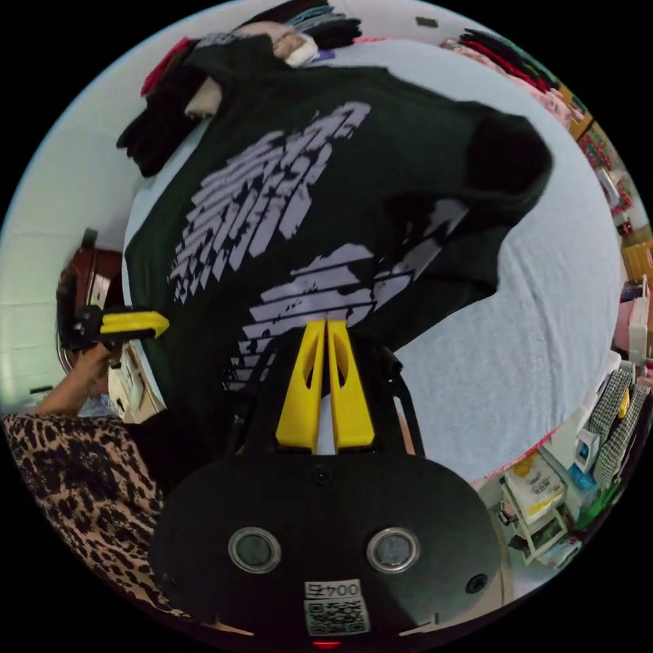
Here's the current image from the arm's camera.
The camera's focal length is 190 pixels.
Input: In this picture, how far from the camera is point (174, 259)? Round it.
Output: 25 cm.
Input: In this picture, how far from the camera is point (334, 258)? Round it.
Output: 18 cm.
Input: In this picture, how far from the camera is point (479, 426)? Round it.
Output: 15 cm.
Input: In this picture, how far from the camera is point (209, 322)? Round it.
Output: 23 cm.
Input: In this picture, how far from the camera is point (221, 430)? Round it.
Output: 24 cm.
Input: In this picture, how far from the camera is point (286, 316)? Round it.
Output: 20 cm.
